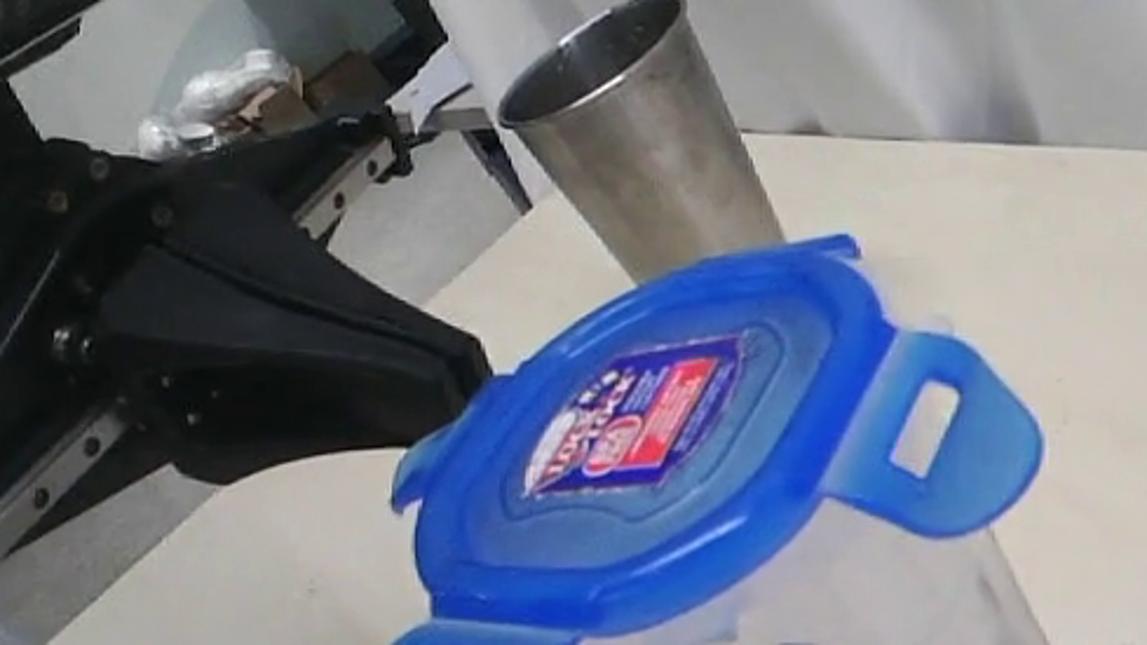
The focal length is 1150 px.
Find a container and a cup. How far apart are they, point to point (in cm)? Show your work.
Container: at (695, 479), depth ≈ 17.8 cm
Cup: at (622, 116), depth ≈ 45.8 cm
Offset across the image ≈ 14.3 cm
Depth offset = 45.8 − 17.8 = 28.0 cm
Straight-line distance = √(offset across the image² + depth offset²) = √(14.3² + 28.0²) = 31.4 cm
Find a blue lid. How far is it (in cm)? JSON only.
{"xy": [618, 479], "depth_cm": 18.9}
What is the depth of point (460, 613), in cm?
18.2
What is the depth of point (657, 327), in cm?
22.2
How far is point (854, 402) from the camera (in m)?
0.17
